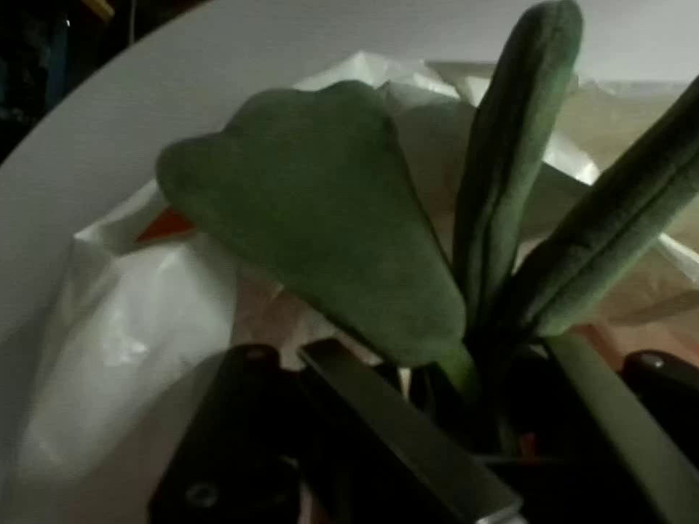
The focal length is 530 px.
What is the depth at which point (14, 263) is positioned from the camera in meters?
0.45

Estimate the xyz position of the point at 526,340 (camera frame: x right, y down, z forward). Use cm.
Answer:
(4.2, 1.9, 12.6)

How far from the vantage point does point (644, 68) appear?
10.04 inches

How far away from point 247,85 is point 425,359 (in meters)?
0.30

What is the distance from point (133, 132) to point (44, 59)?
1.81 metres

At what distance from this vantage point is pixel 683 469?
0.08 meters

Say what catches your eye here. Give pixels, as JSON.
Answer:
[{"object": "bag", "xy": [133, 342]}, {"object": "leaves", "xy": [324, 210]}]

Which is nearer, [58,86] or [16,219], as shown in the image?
[16,219]

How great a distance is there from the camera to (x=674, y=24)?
0.25 metres

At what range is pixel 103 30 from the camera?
1760 mm

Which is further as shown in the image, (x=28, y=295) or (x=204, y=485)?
(x=28, y=295)

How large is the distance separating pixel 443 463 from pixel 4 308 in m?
0.47

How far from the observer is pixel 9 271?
45.1 cm

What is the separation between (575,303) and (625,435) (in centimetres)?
3.7

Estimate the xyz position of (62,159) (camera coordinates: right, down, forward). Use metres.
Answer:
(-0.236, -0.084, 0.446)

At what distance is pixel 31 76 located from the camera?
6.199ft

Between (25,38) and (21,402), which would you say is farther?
(25,38)

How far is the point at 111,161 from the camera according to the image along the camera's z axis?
422 millimetres
